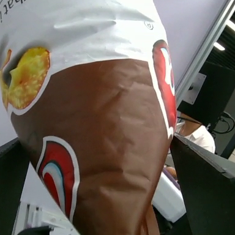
### Robot, how far are your fingertips from the bag located at column 93, row 123, in cm?
Roughly 6.0 cm

